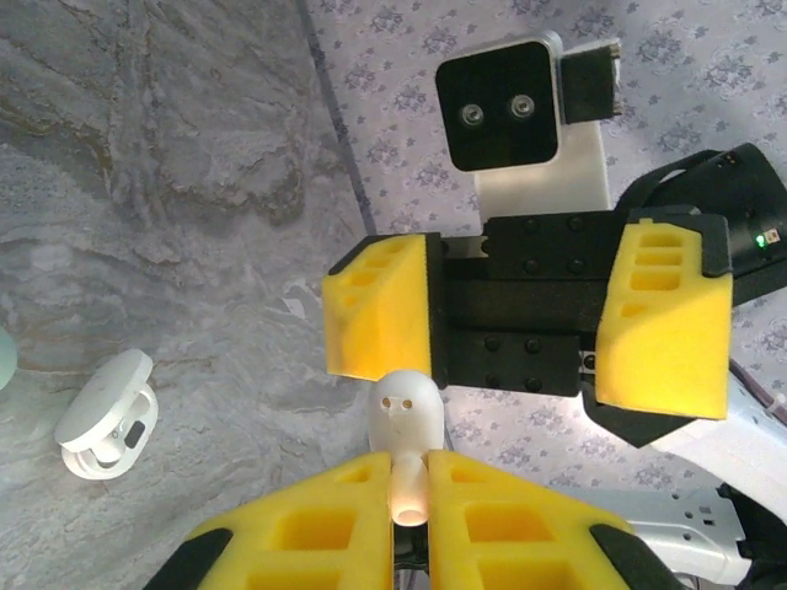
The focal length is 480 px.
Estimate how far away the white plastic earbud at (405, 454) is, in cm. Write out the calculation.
True size: about 2.8 cm
Edges: (405, 371), (405, 525)
Size in pixels = 525 - 371 = 154 px
Distance = focal length * true size / size in pixels = 480 * 2.8 / 154 = 8.7 cm
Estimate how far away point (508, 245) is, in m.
0.182
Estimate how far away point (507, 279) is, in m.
0.186
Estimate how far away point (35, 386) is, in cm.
25.2
